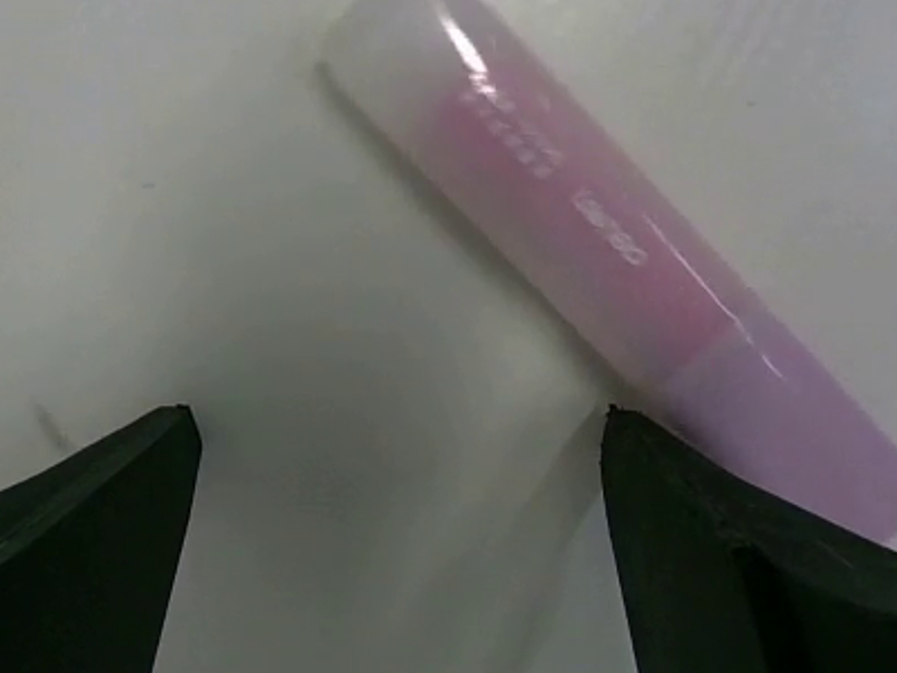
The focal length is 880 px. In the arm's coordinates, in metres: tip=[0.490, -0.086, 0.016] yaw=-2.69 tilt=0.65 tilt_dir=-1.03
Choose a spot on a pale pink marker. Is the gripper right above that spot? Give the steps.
Pale pink marker: pixel (420, 54)
Spot straight below the gripper: (393, 431)
Gap right in the image ≈ 0.005 m
Gap up in the image ≈ 0.061 m
Image right, in the arm's axes = (cos(yaw), sin(yaw)) = (cos(-2.69), sin(-2.69)) = (-0.900, -0.436)
Image up, in the arm's axes = (-sin(yaw), cos(yaw)) = (0.436, -0.900)
Move = gap right × image right + gap up × image up = 0.005 × (-0.900, -0.436) + 0.061 × (0.436, -0.900) = (0.022, -0.057) m
Goal = tip + move = (0.490, -0.086) + (0.022, -0.057) = (0.512, -0.143) m
Distance to move = √(0.022² + (-0.057)²) = 0.061 m
Lined up (within 0.02 m)? 0.061 ≥ 0.02, so no
